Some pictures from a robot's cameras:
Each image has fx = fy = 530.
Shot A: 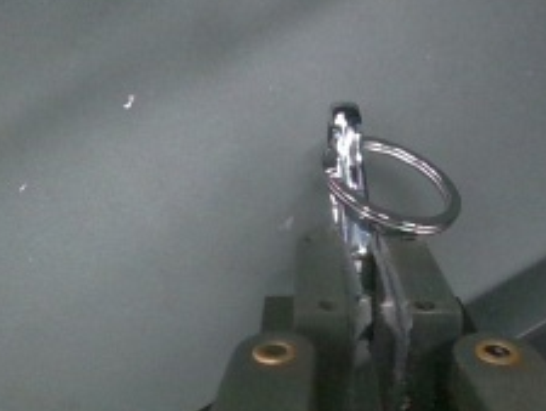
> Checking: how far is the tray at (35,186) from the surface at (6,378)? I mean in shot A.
49 millimetres.
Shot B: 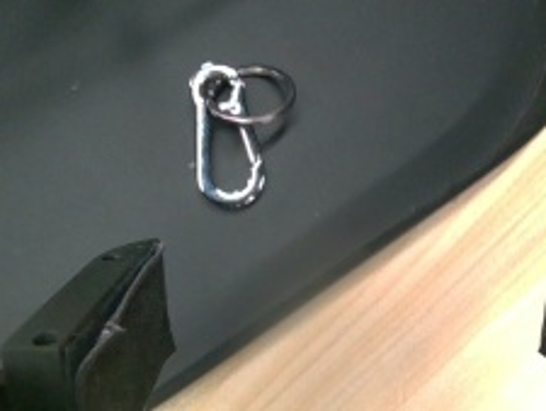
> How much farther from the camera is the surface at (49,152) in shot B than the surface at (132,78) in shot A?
50 millimetres.
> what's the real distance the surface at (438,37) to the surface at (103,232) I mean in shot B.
142 millimetres.
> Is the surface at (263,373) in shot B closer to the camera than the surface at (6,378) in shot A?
No.
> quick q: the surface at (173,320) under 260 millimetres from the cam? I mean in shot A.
Yes.
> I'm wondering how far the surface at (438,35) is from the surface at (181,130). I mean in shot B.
104 millimetres.
